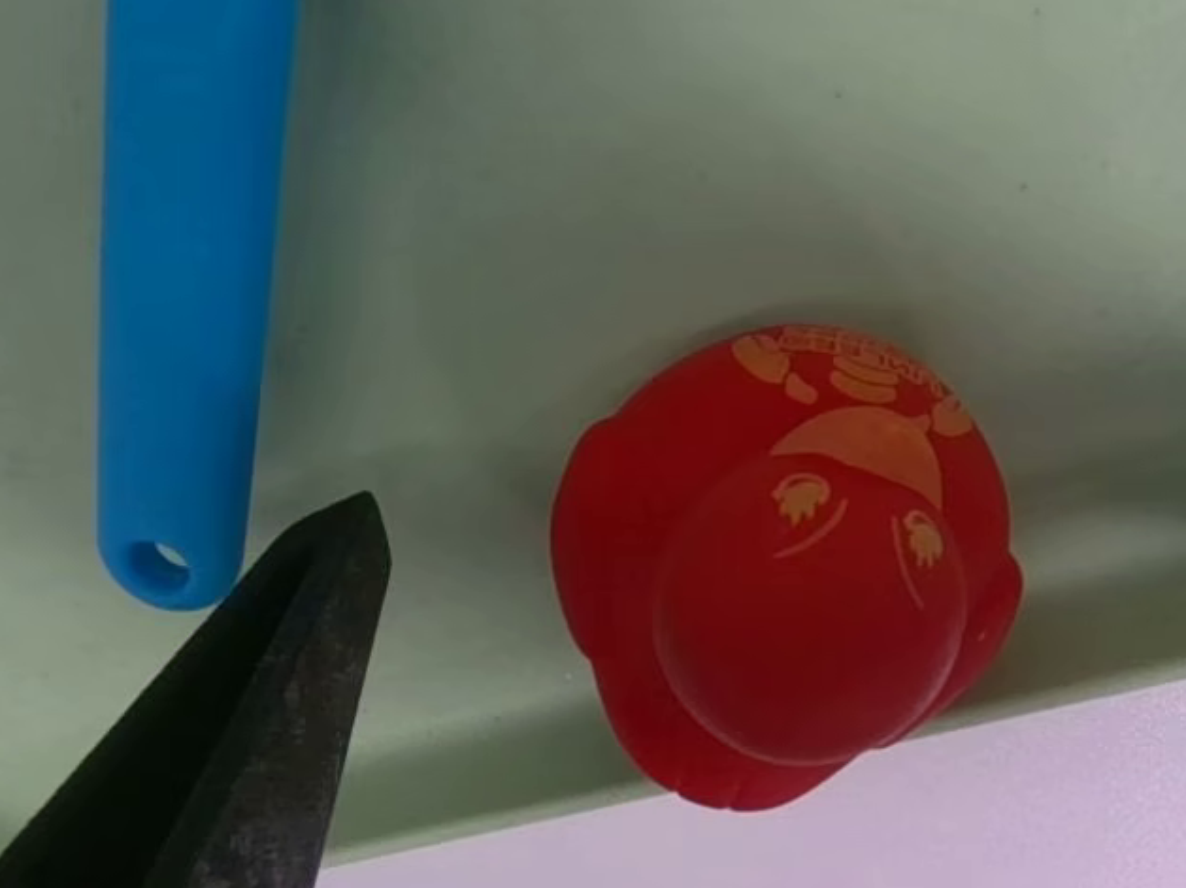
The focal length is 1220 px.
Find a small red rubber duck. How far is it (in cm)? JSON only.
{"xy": [781, 511], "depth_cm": 9.9}
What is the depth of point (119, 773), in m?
0.085
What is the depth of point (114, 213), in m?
0.102
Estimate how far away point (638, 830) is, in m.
0.168
